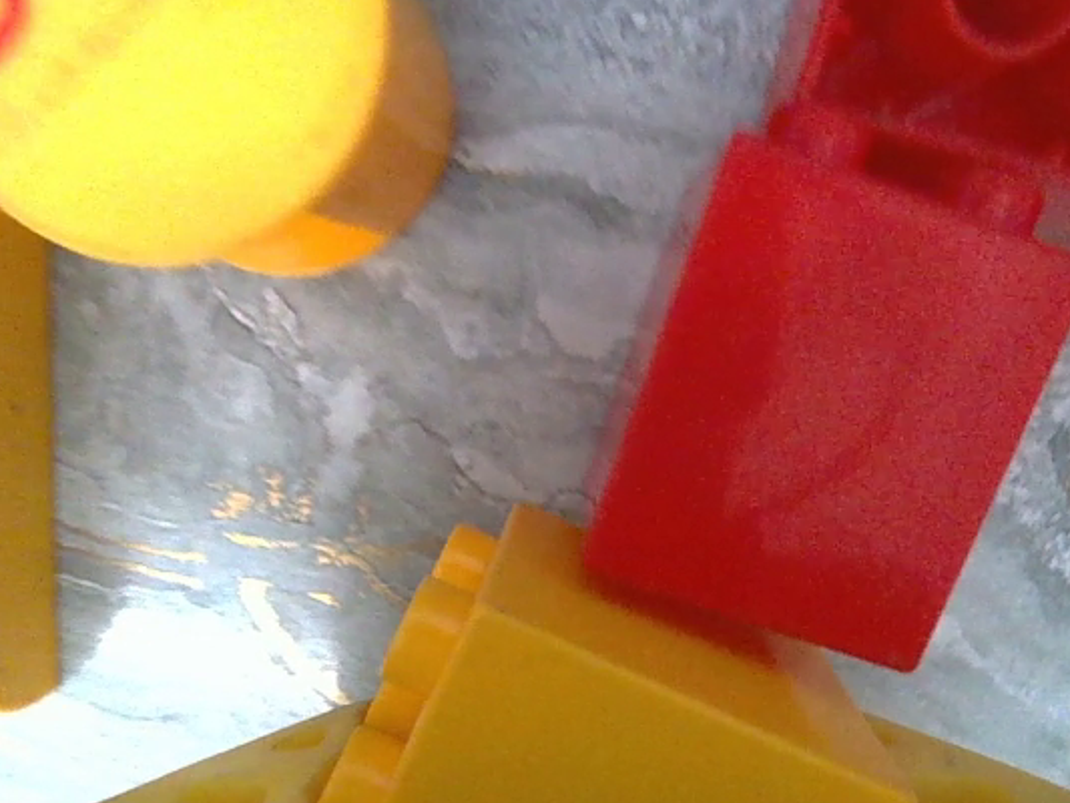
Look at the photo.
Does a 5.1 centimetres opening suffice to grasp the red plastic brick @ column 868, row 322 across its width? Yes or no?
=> yes
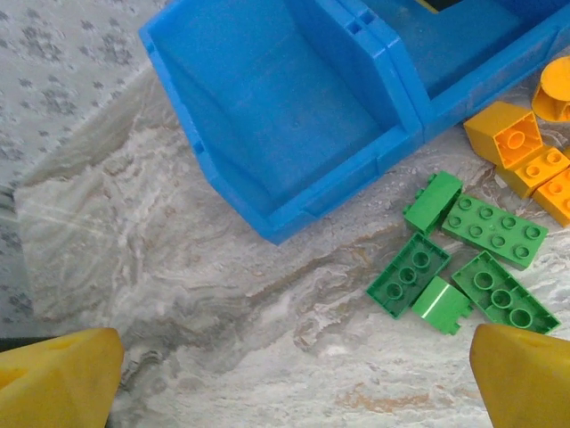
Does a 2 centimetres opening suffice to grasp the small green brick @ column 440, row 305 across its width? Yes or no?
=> no
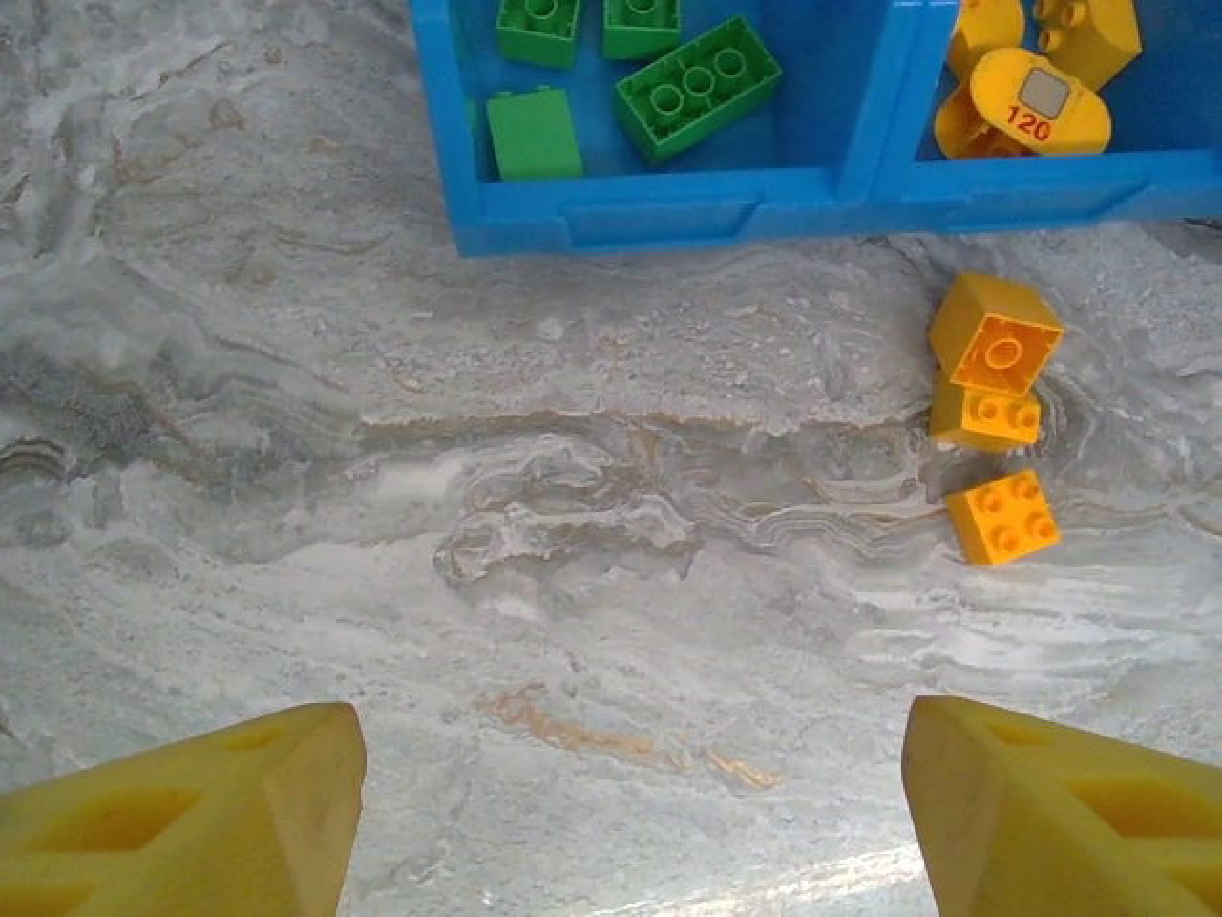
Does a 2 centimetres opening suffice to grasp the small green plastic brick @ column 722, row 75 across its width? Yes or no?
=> no
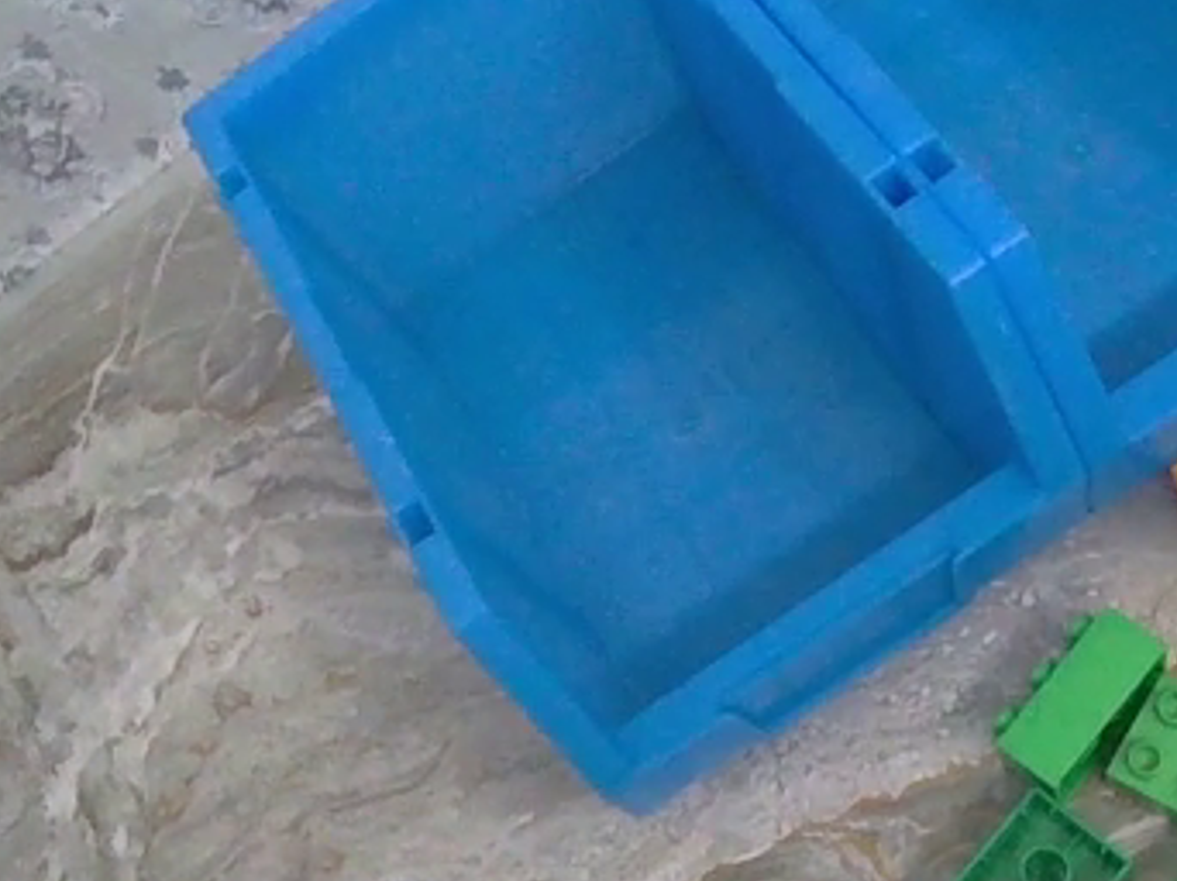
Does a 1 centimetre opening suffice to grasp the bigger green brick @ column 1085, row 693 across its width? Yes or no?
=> no
